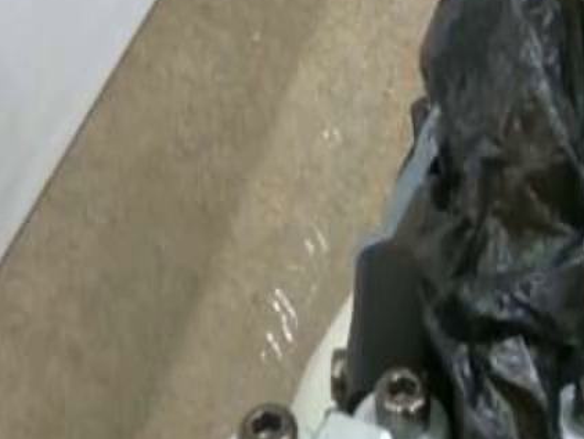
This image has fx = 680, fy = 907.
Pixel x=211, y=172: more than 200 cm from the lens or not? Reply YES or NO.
NO

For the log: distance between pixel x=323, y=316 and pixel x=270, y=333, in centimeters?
4.7

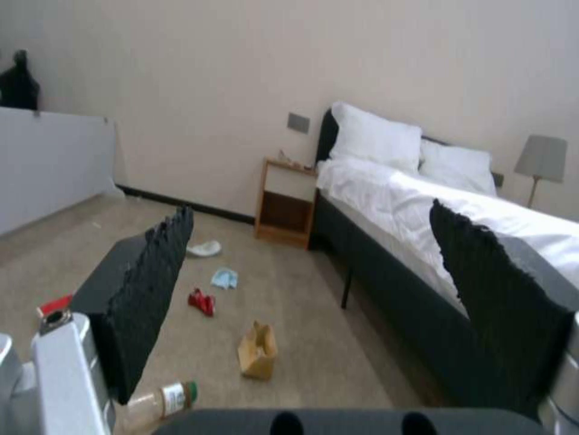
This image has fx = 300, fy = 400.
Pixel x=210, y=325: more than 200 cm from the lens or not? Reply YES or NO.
NO

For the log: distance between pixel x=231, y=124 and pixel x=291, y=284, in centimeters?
117.3

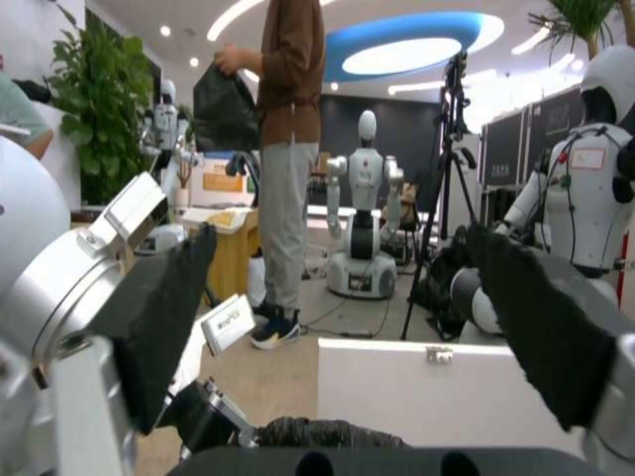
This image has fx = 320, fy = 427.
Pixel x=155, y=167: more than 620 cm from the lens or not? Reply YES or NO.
NO

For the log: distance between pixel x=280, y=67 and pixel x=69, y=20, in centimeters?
189.7

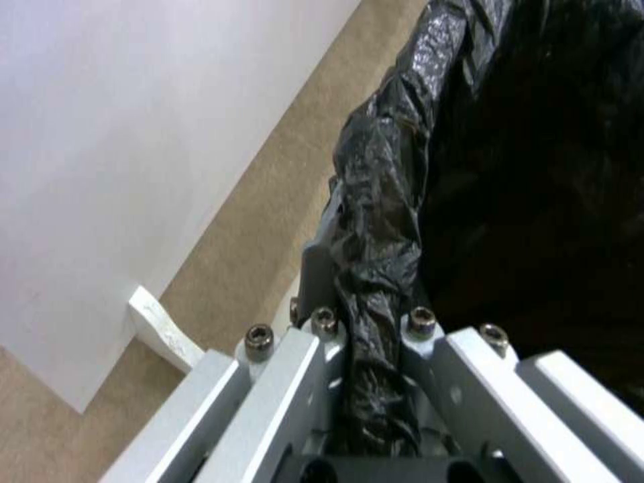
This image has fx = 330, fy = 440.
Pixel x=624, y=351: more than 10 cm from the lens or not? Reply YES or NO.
YES

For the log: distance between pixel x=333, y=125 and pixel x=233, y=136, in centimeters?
34.3

